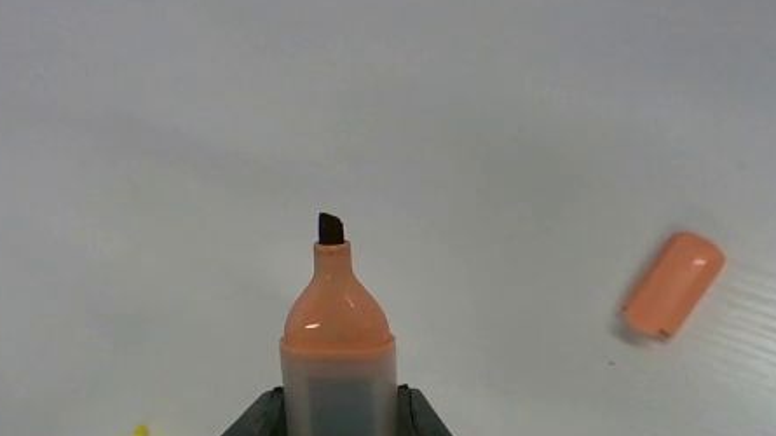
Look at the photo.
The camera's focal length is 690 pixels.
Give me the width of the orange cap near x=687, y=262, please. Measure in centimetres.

2.2cm

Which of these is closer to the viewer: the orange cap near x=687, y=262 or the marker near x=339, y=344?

the marker

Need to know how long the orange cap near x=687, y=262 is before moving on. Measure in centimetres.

4.4cm

